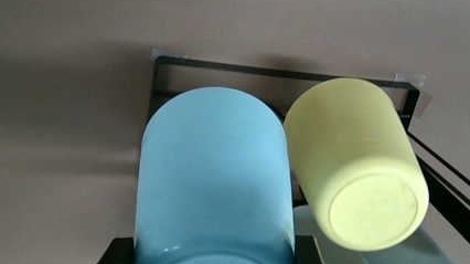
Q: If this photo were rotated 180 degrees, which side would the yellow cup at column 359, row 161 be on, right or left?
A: left
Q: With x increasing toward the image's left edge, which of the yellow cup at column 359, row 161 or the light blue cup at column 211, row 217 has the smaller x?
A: the yellow cup
